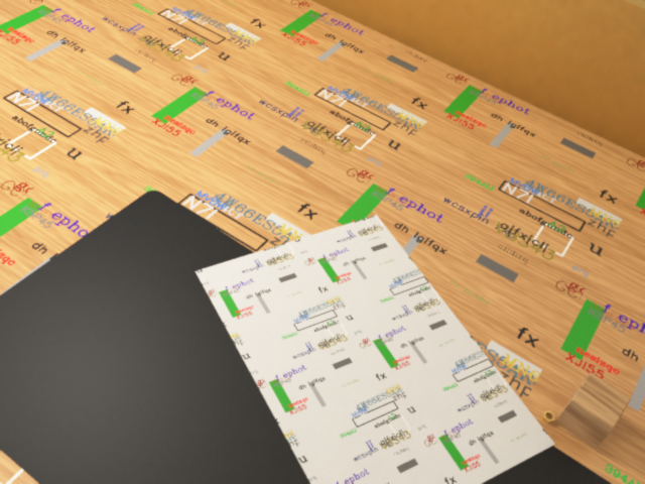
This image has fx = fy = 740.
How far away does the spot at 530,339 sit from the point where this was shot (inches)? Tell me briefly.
Roughly 28.1 inches from the viewpoint.
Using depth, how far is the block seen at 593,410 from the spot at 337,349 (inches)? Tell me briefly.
8.9 inches
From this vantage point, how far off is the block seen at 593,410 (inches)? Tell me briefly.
About 24.4 inches from the camera.
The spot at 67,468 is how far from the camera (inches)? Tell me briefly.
Somewhere near 22.2 inches.
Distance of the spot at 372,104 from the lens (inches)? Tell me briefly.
About 36.8 inches from the camera.
